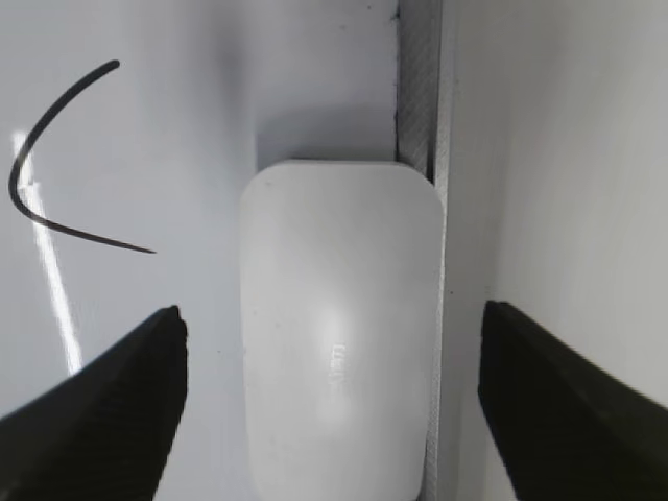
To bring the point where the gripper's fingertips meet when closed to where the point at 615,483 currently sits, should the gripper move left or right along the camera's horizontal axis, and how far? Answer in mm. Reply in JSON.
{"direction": "right", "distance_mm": 37}

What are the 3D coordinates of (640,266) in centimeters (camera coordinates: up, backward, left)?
(-1.4, -20.2, -11.9)

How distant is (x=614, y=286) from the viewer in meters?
0.205

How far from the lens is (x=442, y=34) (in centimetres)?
17.6

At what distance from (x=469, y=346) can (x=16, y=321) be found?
19.0cm

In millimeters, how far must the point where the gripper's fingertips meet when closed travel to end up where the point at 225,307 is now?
101

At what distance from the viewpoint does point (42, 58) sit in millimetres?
180

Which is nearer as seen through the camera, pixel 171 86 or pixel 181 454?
pixel 171 86

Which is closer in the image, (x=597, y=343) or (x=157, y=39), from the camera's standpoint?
(x=157, y=39)

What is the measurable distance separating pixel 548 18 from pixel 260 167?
112 millimetres

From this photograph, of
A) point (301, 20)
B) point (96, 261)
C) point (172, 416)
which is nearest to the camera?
point (172, 416)

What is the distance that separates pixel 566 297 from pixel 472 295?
3.7 cm

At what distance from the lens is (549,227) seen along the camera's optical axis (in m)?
0.198

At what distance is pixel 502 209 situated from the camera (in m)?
0.196

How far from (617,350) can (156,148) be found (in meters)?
0.202

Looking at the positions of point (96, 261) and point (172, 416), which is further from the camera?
point (96, 261)

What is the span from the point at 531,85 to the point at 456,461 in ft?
0.547

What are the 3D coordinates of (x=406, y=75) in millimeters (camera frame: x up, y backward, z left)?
(54, -179, -24)

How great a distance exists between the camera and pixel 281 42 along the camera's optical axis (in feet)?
0.578

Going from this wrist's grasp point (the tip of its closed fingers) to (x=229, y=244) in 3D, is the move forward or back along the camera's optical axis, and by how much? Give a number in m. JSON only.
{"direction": "forward", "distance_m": 0.081}

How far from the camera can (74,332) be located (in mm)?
217

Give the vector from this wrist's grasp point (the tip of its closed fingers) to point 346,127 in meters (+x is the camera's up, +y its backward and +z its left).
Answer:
(0.063, -0.064, -0.005)

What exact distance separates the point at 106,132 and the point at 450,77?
125mm

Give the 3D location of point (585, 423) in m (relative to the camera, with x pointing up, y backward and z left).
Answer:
(-0.027, -0.074, -0.036)

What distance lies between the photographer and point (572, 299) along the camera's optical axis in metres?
0.208

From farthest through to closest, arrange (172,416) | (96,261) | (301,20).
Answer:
(96,261) → (301,20) → (172,416)

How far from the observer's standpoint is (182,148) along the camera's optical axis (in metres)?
0.190
